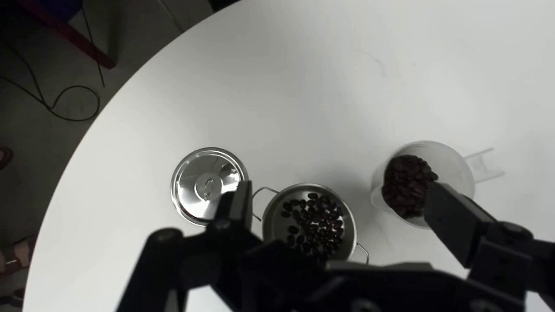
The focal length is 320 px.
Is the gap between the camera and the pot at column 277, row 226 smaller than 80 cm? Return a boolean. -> true
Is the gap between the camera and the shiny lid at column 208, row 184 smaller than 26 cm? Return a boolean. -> false
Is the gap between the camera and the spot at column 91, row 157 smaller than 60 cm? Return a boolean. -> true
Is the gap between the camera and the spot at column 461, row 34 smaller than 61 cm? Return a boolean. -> true
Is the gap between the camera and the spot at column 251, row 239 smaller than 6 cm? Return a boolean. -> false
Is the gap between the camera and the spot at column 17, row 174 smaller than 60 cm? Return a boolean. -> false
